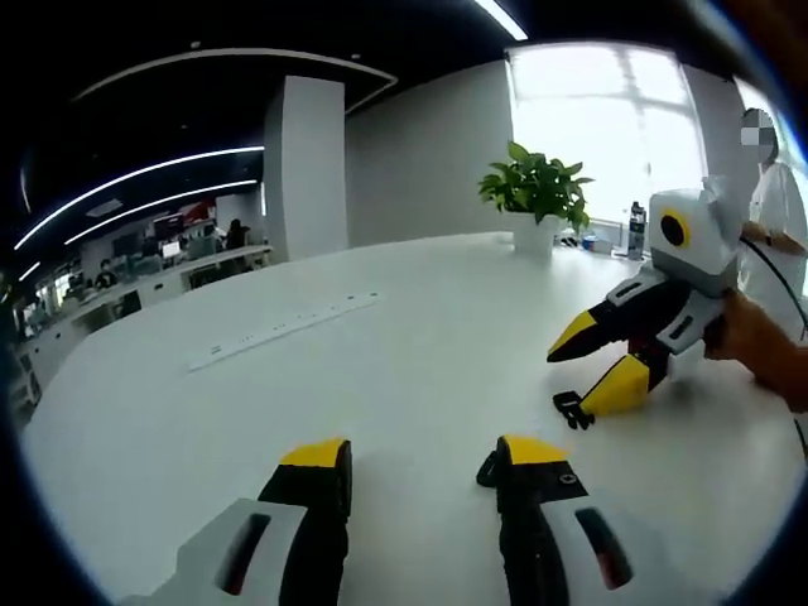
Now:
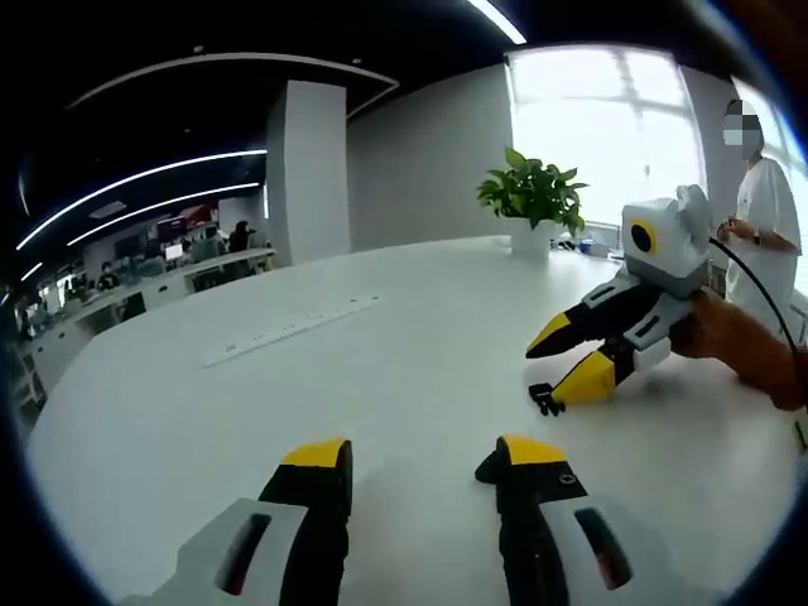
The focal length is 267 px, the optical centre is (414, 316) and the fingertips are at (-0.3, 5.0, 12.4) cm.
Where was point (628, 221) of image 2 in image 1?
[657, 212]
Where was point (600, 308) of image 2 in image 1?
[626, 306]
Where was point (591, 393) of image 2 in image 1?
[623, 401]
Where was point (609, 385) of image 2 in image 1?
[642, 392]
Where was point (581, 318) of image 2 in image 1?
[607, 317]
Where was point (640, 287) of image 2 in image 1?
[666, 284]
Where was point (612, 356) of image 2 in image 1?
[645, 361]
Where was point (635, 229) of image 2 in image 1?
[666, 220]
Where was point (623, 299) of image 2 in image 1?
[649, 297]
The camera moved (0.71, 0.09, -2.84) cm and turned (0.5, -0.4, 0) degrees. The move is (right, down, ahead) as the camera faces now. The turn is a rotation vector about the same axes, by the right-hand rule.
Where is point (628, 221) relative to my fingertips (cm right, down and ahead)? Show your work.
In image 1: (657, 212)
Lens distortion: too large to triangulate
Depth by eye ≈ 15.2 cm
Right of the camera ≈ 17.0 cm
Down from the camera ≈ -7.5 cm
From the fingertips = (right, down, depth) - fingertips = (17.0, -7.5, 15.2) - (-0.3, 5.0, 12.4) = (17.3, -12.5, 2.8) cm
Between the fingers? no
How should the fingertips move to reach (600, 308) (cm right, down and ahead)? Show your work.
In image 1: (626, 306)
Lens distortion: too large to triangulate
Depth by eye ≈ 19.1 cm
Right of the camera ≈ 16.1 cm
Down from the camera ≈ -0.6 cm
From the fingertips = (right, down, depth) - fingertips = (16.1, -0.6, 19.1) - (-0.3, 5.0, 12.4) = (16.4, -5.6, 6.7) cm
Between the fingers? no
